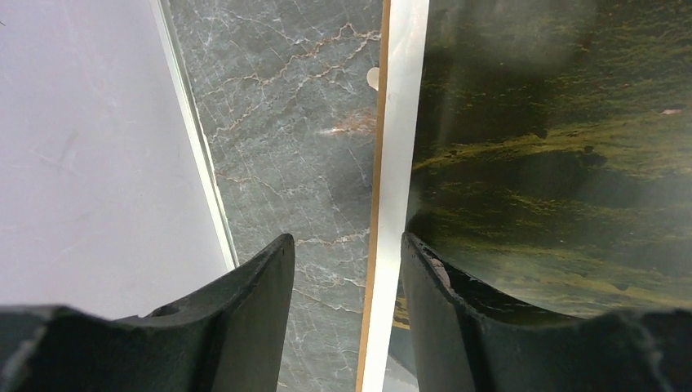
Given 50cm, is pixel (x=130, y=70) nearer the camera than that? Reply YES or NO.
YES
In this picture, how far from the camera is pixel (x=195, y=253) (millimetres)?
308mm, roughly.
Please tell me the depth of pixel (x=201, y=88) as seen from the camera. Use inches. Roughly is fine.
Looks like 7in.
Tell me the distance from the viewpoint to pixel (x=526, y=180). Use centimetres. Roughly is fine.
It's 12cm away.
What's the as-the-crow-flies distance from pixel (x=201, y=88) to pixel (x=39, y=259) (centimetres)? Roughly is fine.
Straight line: 15cm.
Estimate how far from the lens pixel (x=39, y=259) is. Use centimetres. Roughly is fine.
I'd say 21cm.
